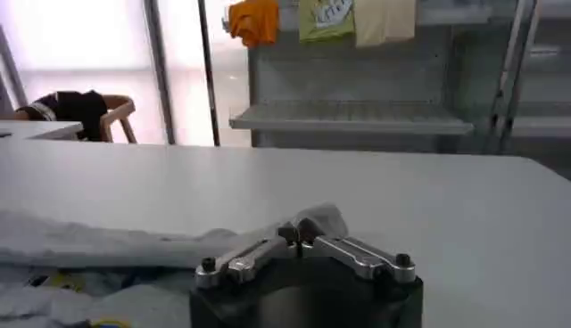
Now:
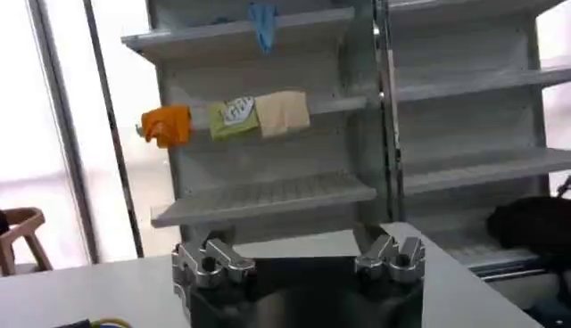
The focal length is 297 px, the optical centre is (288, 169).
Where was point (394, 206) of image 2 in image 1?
[492, 146]
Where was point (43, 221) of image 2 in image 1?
[133, 109]
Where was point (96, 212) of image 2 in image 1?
[176, 108]
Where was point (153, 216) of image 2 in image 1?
[231, 116]
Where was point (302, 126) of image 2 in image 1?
[404, 37]
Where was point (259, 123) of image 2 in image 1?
[354, 28]
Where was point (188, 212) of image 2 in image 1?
[264, 118]
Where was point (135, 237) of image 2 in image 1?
[214, 134]
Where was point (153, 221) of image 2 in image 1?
[231, 121]
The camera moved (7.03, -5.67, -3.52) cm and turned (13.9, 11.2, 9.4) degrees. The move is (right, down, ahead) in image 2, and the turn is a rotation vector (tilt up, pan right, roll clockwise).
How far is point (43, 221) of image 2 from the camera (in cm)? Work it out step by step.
In image 1: (133, 109)
Lens distortion: small
With the camera's turn undone = (133, 109) rotated by (-13.9, -11.2, -9.4) degrees = (49, 213)
Shift in y = 213 - 221 = -8 px, too small to triangulate
Estimated depth ≈ 154.5 cm
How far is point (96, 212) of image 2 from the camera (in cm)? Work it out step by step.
In image 1: (176, 108)
Lens distortion: small
With the camera's turn undone = (176, 108) rotated by (-13.9, -11.2, -9.4) degrees = (102, 204)
Shift in y = 204 - 212 = -8 px, too small to triangulate
Estimated depth ≈ 181.2 cm
